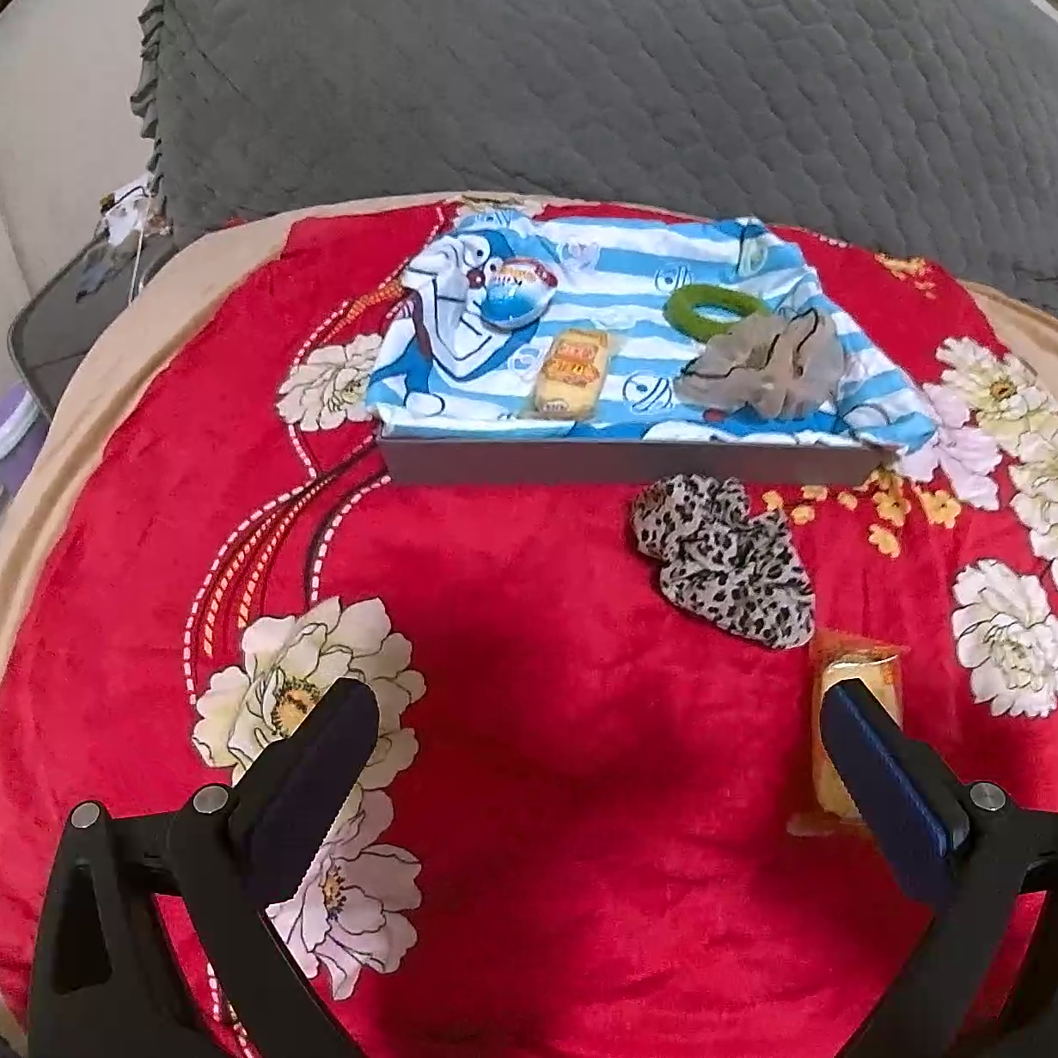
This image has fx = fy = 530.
So if the blue-and-white striped cartoon cloth at pixel (447, 373) were to go to where the grey quilted cushion at pixel (910, 152) is, what's that move in the camera's left/right, up/down and forward/back? I need it in mm. Count right and up and forward as positive.
(538, 429, 181)

Is the leopard-print scrunchie narrow enough to fit between fingers that open to 100 mm?
Yes

With the wrist camera held in place, toward which side should the leopard-print scrunchie be moved to centre it horizontally in the image?
left

Which way, up or down in the image, would the leopard-print scrunchie have to slide to end up at the grey quilted cushion at pixel (910, 152)?
up

Quick one: is the grey quilted cushion at pixel (910, 152) farther from the lens than the leopard-print scrunchie, or closer?
farther

